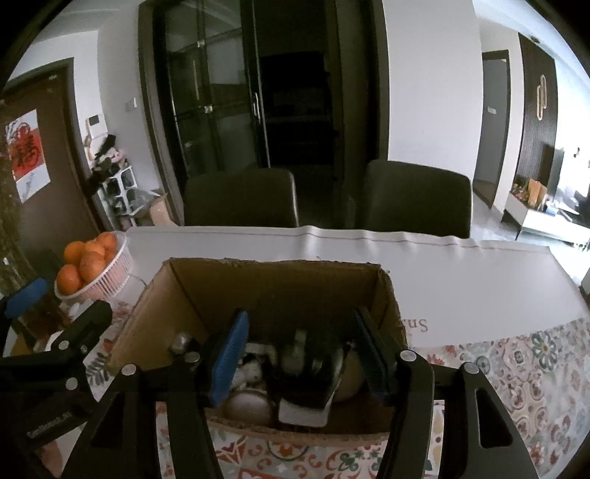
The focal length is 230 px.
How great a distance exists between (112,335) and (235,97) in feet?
4.642

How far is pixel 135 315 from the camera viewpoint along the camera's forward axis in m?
0.170

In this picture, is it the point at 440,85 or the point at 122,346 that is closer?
the point at 122,346

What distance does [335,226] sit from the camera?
1723mm

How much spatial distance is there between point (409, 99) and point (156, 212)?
1.837 m

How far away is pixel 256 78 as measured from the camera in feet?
3.374

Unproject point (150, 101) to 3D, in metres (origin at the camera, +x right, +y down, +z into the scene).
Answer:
(-1.028, -1.058, 1.052)

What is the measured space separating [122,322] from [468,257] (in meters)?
0.686

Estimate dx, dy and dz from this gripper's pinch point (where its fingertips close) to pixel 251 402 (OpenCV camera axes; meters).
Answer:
(-0.053, 0.127, 0.079)

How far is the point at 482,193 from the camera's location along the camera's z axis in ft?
7.612

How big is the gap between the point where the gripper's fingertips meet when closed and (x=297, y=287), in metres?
0.096

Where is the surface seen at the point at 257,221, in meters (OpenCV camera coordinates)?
(-0.112, -0.085, 0.602)

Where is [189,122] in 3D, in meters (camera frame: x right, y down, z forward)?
(-0.764, -0.921, 1.261)

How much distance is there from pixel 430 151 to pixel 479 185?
7.759 feet

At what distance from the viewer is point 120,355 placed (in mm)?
139

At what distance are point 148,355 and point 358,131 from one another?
1495 millimetres

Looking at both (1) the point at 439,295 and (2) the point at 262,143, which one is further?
(2) the point at 262,143

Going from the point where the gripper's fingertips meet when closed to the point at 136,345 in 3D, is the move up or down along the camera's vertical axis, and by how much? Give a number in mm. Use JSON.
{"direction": "down", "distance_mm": 51}

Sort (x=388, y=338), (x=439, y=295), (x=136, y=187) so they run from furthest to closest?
(x=136, y=187) > (x=439, y=295) > (x=388, y=338)

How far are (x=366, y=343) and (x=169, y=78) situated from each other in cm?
183.3

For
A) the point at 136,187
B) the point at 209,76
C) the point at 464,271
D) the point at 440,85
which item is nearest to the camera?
the point at 464,271

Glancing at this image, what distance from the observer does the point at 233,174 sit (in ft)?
1.948

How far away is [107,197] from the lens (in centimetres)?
136.0

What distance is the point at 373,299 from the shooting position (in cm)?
21.7

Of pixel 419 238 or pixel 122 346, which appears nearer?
pixel 122 346

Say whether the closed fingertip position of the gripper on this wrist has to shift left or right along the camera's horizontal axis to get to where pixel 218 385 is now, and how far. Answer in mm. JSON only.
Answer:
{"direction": "left", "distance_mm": 28}

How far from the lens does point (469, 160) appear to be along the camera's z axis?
3.308 feet
